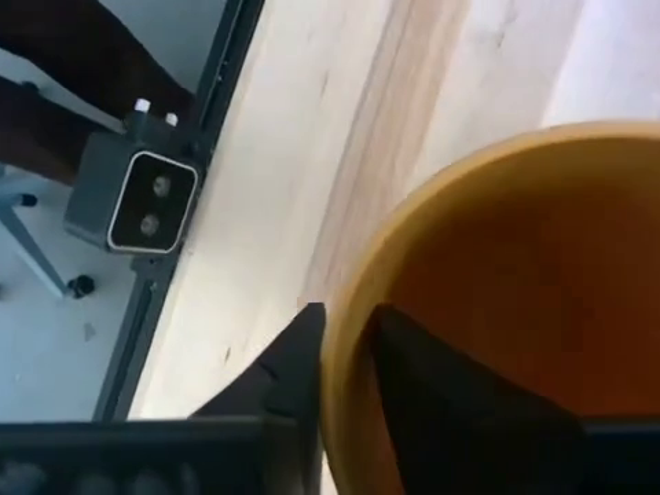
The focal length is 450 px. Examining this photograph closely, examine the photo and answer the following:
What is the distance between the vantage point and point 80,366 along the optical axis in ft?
3.757

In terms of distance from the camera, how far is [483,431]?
0.190 ft

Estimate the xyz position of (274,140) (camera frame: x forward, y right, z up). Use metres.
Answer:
(0.223, -0.028, 0.053)

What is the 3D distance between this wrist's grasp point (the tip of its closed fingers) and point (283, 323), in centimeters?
11.2

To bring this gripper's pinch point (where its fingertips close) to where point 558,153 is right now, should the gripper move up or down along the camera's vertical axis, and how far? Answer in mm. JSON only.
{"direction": "up", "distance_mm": 34}

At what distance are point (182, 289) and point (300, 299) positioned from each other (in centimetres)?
6.5

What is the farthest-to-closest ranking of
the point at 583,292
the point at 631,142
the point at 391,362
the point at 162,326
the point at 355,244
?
the point at 162,326
the point at 355,244
the point at 583,292
the point at 391,362
the point at 631,142

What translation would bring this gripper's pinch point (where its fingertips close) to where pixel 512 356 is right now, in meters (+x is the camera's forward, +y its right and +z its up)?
(0.016, 0.043, -0.011)

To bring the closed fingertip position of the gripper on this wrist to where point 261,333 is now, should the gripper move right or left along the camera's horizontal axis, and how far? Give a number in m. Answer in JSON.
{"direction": "left", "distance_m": 0.041}

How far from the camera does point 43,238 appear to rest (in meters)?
1.190

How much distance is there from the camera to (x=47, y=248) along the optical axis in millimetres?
1185

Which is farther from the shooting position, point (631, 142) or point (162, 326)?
point (162, 326)

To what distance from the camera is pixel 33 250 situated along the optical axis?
1.097m

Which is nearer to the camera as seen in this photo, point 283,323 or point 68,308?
point 283,323

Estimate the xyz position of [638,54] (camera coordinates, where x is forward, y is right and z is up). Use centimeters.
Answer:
(18.2, 12.4, 7.8)

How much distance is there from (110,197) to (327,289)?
10.3 cm

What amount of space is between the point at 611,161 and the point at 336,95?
15.6 cm

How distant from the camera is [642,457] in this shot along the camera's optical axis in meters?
0.037

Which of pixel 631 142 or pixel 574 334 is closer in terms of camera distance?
pixel 631 142

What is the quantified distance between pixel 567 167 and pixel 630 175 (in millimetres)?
12

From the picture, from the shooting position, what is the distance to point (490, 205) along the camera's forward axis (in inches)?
3.72

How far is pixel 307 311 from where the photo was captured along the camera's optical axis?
98mm

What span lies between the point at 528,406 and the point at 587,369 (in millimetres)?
68

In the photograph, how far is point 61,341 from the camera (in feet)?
3.830

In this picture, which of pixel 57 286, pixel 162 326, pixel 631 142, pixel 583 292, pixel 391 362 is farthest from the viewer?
pixel 57 286

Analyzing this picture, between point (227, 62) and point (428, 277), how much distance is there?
175mm

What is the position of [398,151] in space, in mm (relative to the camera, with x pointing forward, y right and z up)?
(206, 31, 44)
